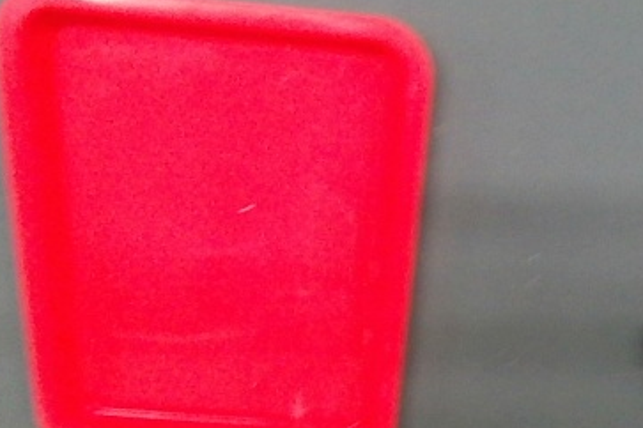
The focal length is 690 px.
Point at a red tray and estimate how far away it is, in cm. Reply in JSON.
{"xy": [215, 158], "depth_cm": 47.0}
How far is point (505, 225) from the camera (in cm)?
49.6
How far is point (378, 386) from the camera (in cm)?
53.2
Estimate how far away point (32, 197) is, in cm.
46.2
